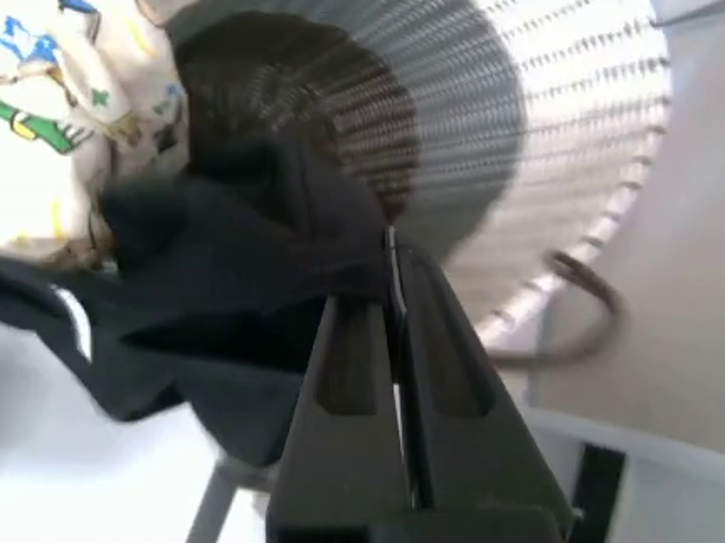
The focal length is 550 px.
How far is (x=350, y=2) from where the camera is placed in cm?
54.4

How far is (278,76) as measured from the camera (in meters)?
0.679

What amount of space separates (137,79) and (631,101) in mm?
445

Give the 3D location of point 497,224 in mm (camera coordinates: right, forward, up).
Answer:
(130, 531, 46)

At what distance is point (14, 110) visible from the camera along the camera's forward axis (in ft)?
0.705

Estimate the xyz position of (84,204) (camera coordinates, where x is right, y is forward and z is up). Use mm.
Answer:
(-131, 248, 32)

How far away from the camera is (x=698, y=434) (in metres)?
0.825

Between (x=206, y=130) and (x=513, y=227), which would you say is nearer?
(x=513, y=227)

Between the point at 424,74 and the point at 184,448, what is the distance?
554 millimetres

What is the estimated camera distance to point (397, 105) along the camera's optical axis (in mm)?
690

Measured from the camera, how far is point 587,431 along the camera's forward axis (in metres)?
0.938

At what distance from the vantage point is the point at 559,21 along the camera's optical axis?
0.508 metres

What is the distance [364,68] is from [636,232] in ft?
2.067

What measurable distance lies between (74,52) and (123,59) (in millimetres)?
33

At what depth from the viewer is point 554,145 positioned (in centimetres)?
56.2

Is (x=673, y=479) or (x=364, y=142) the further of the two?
(x=673, y=479)

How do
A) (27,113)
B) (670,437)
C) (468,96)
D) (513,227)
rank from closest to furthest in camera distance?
1. (27,113)
2. (513,227)
3. (468,96)
4. (670,437)

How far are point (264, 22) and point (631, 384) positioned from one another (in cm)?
79.3

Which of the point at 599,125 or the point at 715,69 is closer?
the point at 599,125

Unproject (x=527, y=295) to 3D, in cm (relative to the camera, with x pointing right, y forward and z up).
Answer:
(11.8, 39.6, -1.7)

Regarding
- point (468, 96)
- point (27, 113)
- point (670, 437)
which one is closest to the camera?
point (27, 113)

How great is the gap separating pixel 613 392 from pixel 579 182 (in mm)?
567

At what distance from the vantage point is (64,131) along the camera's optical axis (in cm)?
22.6
